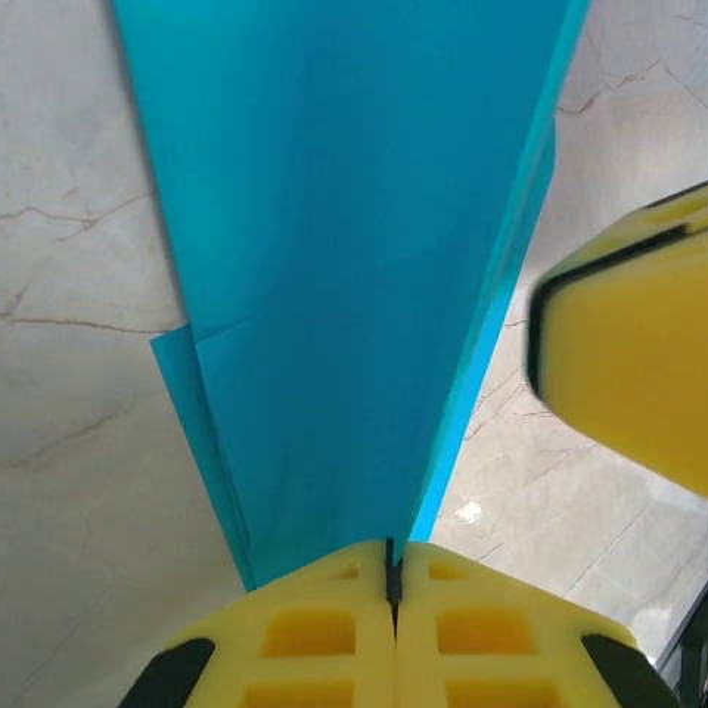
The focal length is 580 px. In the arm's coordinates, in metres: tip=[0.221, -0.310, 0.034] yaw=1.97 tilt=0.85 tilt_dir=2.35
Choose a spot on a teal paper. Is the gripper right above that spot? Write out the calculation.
Teal paper: at (347, 148)
Going straight down, the gripper lands at: (337, 546)
Gap right in the picture ≈ 0.004 m
Gap up in the picture ≈ 0.068 m
Picture right, in the arm's axes = (cos(yaw), sin(yaw)) = (cos(1.97), sin(1.97)) = (-0.389, 0.921)
Picture up, in the arm's axes = (-sin(yaw), cos(yaw)) = (-0.921, -0.389)
Move = gap right · picture right + gap up · picture up = 0.004 · (-0.389, 0.921) + 0.068 · (-0.921, -0.389) = (-0.064, -0.023) m
New position = tip + move = (0.221, -0.310) + (-0.064, -0.023) = (0.157, -0.333) m
Distance to move = √((-0.064)² + (-0.023)²) = 0.068 m
Lined up (within 0.02 m)? 0.068 ≥ 0.02, so no
